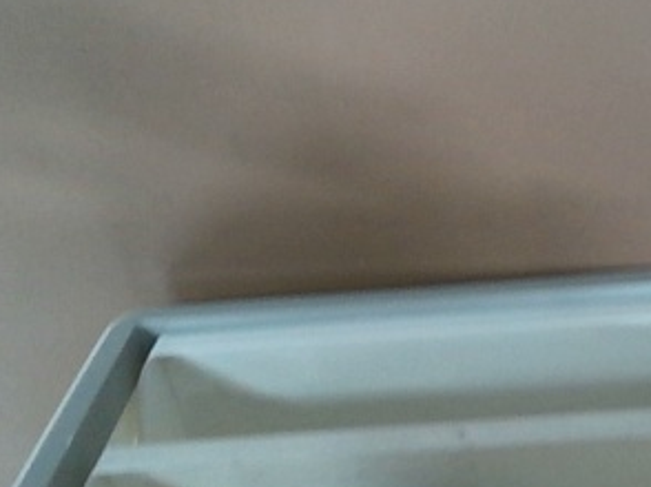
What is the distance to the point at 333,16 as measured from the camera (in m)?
0.32

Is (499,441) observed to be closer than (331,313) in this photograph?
Yes

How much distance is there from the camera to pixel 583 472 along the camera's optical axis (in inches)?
11.37

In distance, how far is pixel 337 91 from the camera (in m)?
0.33

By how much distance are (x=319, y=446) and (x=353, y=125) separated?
0.12m

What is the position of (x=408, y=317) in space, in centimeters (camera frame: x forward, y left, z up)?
(35.9, -3.5, -3.1)

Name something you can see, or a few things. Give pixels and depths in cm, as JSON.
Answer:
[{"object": "nearly shut drawer", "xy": [479, 446], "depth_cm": 28.9}]

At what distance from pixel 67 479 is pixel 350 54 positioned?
0.18 meters

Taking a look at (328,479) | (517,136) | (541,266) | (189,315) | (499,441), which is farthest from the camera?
(189,315)

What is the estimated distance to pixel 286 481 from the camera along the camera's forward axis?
0.31 m

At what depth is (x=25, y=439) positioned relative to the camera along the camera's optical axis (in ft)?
1.50

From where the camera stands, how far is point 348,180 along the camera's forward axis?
0.35m

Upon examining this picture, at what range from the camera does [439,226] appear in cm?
35.5

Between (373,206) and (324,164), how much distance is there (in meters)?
0.03

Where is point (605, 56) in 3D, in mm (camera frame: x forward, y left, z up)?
(307, -103, 70)

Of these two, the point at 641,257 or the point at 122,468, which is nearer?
the point at 122,468

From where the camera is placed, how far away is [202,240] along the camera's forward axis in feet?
1.24

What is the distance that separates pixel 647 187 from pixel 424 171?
0.09 metres
